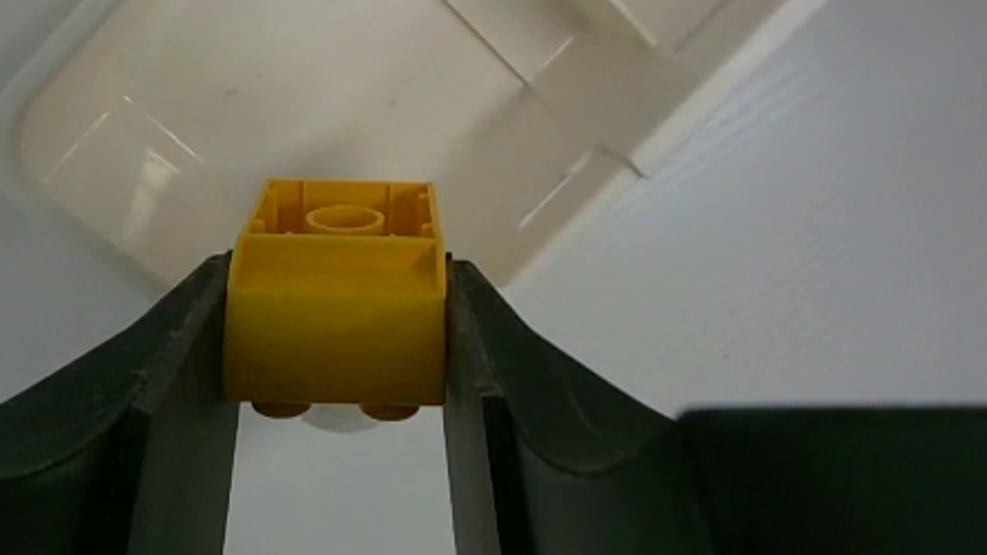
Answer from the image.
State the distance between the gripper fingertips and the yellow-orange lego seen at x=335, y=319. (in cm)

2.7cm

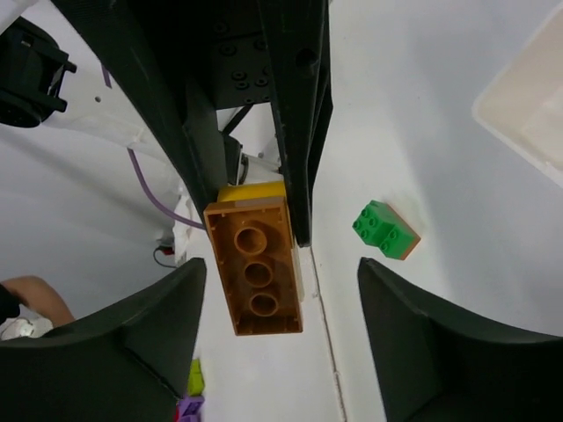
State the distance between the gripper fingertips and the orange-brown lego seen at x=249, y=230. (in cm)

2.2cm

